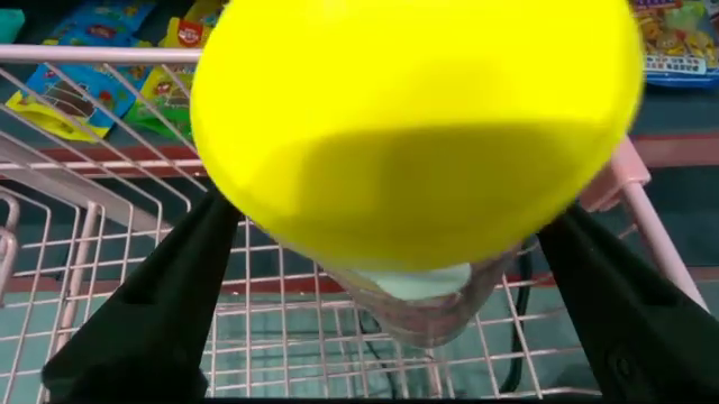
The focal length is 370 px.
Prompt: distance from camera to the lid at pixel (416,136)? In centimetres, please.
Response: around 5 centimetres

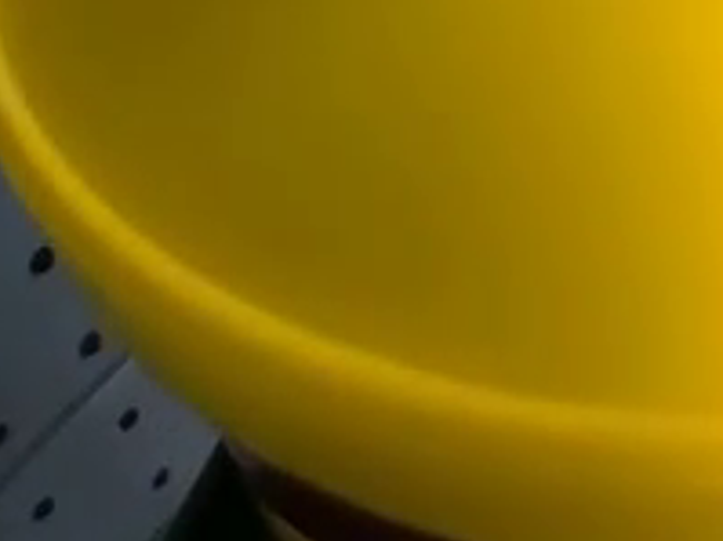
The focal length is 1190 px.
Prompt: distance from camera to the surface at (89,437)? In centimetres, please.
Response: around 25 centimetres

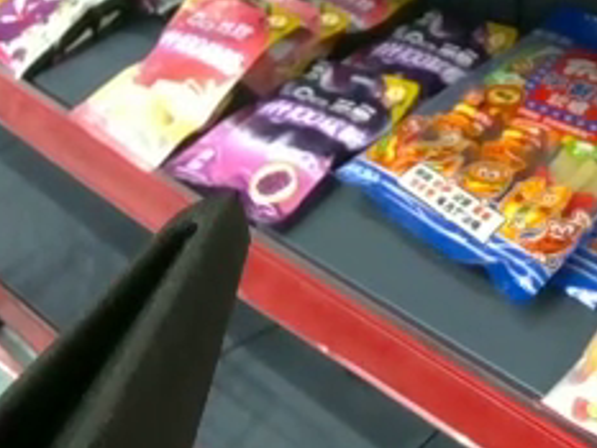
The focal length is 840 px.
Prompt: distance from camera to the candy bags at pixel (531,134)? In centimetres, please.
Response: around 52 centimetres

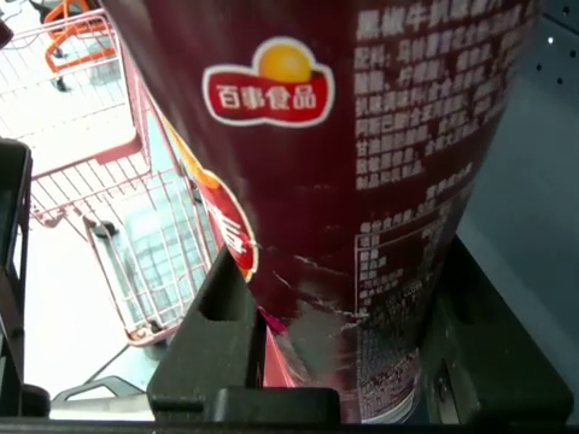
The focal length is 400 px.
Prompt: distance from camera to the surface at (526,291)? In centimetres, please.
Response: around 22 centimetres

